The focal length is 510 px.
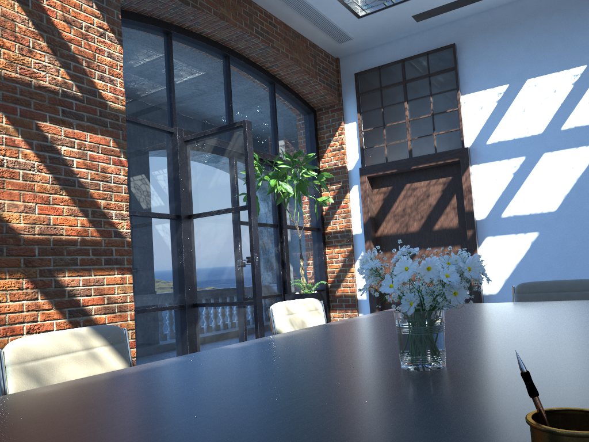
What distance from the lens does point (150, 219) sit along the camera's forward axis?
14.9ft

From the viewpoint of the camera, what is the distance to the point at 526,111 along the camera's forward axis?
5.67 m

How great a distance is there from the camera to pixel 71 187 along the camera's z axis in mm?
3364

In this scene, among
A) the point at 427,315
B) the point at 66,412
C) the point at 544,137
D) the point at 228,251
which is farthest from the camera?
the point at 544,137

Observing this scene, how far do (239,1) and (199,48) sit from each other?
24.3 inches

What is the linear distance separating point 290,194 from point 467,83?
8.12 feet

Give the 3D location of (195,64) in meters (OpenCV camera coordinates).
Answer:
(-1.01, -1.81, 5.22)

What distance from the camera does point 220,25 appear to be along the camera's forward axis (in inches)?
198

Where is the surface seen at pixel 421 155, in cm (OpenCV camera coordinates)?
(156, -105, 624)

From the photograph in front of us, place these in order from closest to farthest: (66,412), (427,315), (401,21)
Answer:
(66,412) → (427,315) → (401,21)

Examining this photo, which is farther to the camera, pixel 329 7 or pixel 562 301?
pixel 329 7

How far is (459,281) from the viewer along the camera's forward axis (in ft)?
3.75

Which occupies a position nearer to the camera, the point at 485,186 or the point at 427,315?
the point at 427,315

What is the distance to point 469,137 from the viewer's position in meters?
6.01

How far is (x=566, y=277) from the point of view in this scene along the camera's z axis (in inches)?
213

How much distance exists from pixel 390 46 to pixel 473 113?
145 centimetres

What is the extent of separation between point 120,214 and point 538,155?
4441mm

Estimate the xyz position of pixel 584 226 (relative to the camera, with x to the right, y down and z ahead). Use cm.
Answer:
(304, -16, 534)

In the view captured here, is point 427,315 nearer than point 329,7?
Yes

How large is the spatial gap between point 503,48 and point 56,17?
15.5 feet

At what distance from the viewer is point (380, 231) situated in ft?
21.8

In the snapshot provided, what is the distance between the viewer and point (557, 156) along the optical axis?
18.0 ft

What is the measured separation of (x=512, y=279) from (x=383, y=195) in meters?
1.88
